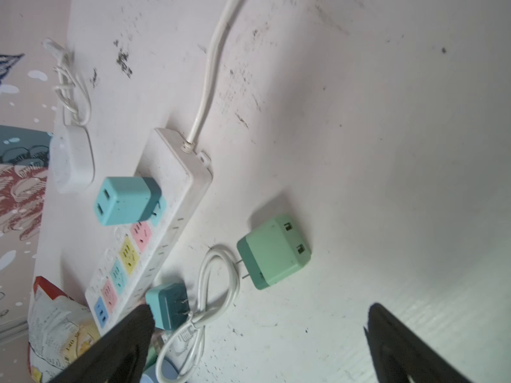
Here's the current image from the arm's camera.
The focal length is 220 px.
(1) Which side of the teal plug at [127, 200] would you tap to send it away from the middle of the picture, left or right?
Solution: Right
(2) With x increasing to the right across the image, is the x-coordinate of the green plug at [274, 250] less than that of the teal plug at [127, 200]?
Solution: No
